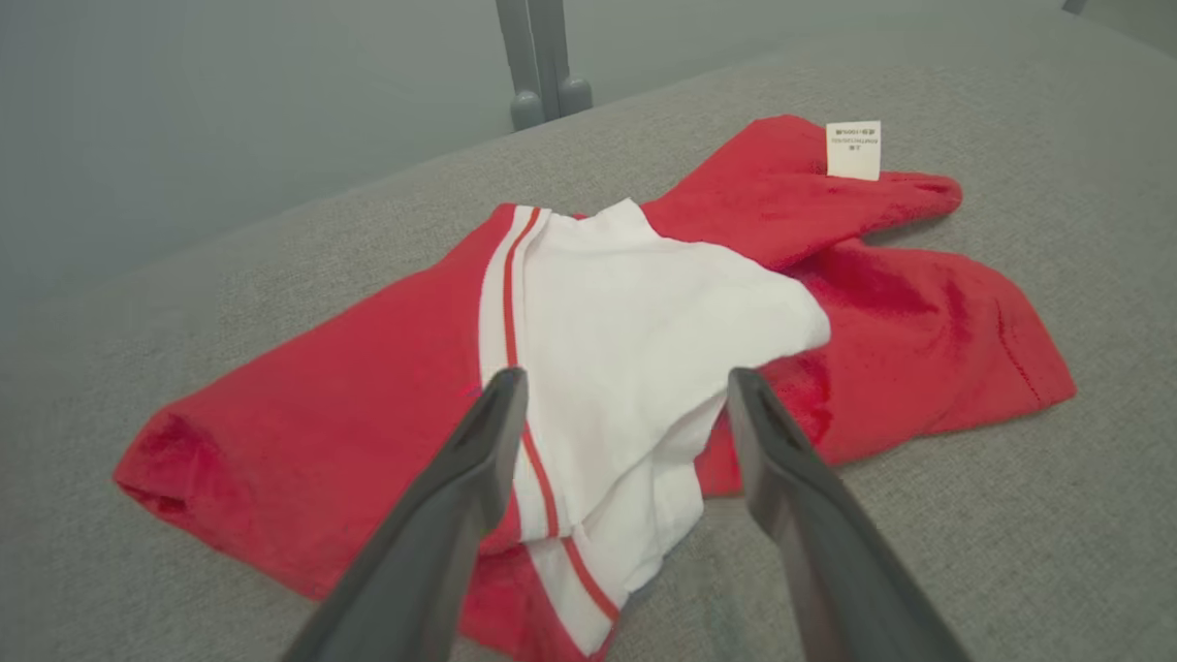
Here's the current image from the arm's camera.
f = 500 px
[INFO] the white printed care label breadth: 25 millimetres
